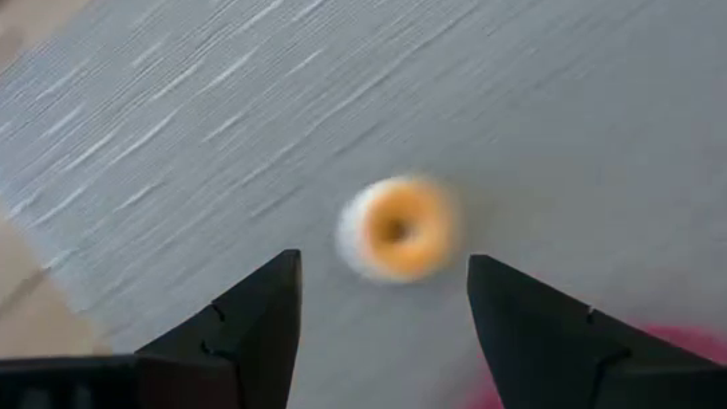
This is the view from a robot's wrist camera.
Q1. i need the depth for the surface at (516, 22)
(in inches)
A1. It's about 9.7 inches away.

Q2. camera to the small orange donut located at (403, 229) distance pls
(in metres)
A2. Somewhere near 0.237 metres.

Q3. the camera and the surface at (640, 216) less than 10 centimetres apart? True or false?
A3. False

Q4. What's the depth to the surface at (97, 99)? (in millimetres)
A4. Maybe 246 millimetres.

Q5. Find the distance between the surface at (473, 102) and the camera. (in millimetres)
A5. Its depth is about 248 millimetres.

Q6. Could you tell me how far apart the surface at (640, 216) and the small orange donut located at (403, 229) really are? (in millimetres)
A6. Roughly 138 millimetres in a straight line.

